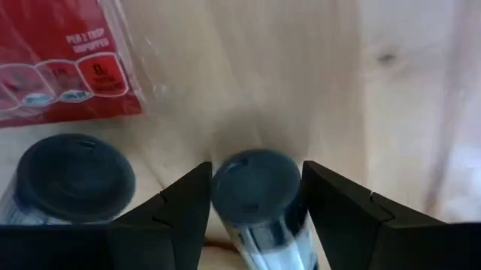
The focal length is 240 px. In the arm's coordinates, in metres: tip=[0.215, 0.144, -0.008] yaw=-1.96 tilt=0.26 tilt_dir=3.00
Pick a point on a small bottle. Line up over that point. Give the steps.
Small bottle: at (255, 187)
Spot straight below the gripper: (262, 173)
Error right in the picture: about -0.005 m
Error up in the picture: about 0.009 m, ignoring height (the point only appears below the landing spot because of the viewpoint)
Picture right, in the arm's axes = (cos(yaw), sin(yaw)) = (cos(-1.96), sin(-1.96)) = (-0.379, -0.925)
Picture up, in the arm's axes = (-sin(yaw), cos(yaw)) = (0.925, -0.379)
Move = error right * picture right + error up * picture up = -0.005 * (-0.379, -0.925) + 0.009 * (0.925, -0.379) = (0.010, 0.001) m
New position = tip + move = (0.215, 0.144) + (0.010, 0.001) = (0.225, 0.145) m
Distance to move = sqrt(0.010^2 + 0.001^2) = 0.010 m
Lined up before the move (within 0.02 m)? 0.010 < 0.02, so yes
